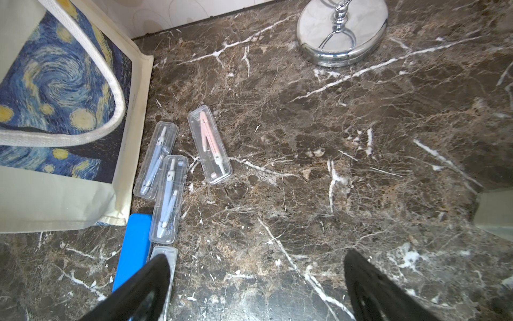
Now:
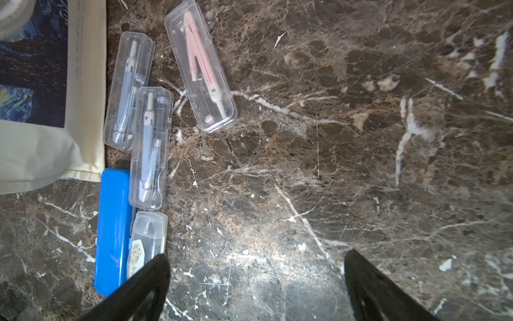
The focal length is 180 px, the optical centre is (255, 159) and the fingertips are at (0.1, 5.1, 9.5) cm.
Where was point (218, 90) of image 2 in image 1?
[220, 157]
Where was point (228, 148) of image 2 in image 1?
[225, 194]
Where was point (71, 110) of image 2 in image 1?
[117, 171]
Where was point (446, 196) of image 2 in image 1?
[359, 217]
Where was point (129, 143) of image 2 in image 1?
[152, 194]
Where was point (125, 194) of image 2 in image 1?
[147, 232]
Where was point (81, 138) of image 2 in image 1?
[118, 191]
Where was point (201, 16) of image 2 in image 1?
[210, 113]
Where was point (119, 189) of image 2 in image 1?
[143, 228]
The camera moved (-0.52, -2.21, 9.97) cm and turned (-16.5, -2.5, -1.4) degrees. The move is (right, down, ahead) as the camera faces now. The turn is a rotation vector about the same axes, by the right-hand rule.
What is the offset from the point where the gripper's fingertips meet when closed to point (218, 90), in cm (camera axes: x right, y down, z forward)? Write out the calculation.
Same point in image 1: (220, 157)
Lens distortion: small, but non-square pixels can throw off triangulation
Estimated depth ≈ 18.8 cm
Right of the camera ≈ -3.9 cm
Down from the camera ≈ -6.7 cm
From the fingertips = (right, down, depth) - fingertips = (-3.9, -6.7, 18.8) - (0.1, 5.1, 9.5) = (-4.0, -11.8, 9.3) cm
If I closed now, would that point be between the fingertips? no
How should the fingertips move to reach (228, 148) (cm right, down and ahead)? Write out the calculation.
Same point in image 1: (225, 194)
Lens distortion: small
Corrected for the turn = (225, 194) rotated by (16.5, 2.5, 1.4) degrees = (233, 141)
Disparity in y = 141 - 148 = -7 px, too small to triangulate
Estimated depth ≈ 20.2 cm
Right of the camera = (x - centre x) * depth / focal length = (228 - 255) * 20.2 / 180 = -3.0 cm
Down from the camera = (y - centre y) * depth / focal length = (148 - 159) * 20.2 / 180 = -1.2 cm
From the fingertips = (right, down, depth) - fingertips = (-3.0, -1.2, 20.2) - (0.1, 5.1, 9.5) = (-3.1, -6.3, 10.7) cm
If I closed now, would that point be between the fingertips? no
